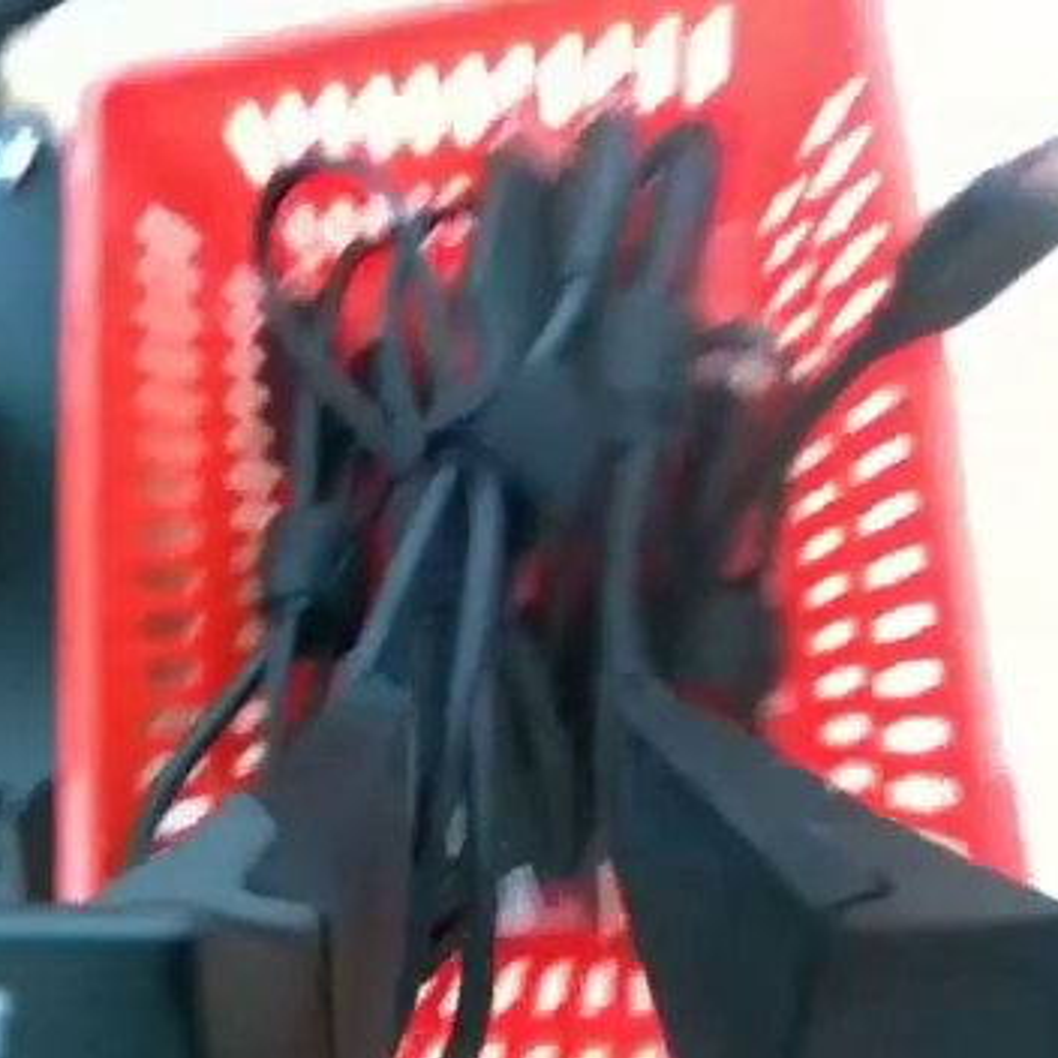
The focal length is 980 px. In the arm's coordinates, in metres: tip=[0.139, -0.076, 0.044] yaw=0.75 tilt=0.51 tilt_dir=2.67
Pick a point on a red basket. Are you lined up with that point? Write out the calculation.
Red basket: pixel (392, 88)
Where the gripper would land: (520, 716)
Gap right in the picture ≈ -0.018 m
Gap up in the picture ≈ 0.089 m
Picture right, in the arm's axes = (cos(yaw), sin(yaw)) = (cos(0.75), sin(0.75)) = (0.732, 0.682)
Picture up, in the arm's axes = (-sin(yaw), cos(yaw)) = (-0.682, 0.732)
Move = gap right × picture right + gap up × picture up = -0.018 × (0.732, 0.682) + 0.089 × (-0.682, 0.732) = (-0.074, 0.053) m
Goal = tip + move = (0.139, -0.076) + (-0.074, 0.053) = (0.065, -0.023) m
Length of the move = √((-0.074)² + 0.053²) = 0.091 m
Lined up (within 0.02 m)? 0.091 ≥ 0.02, so no
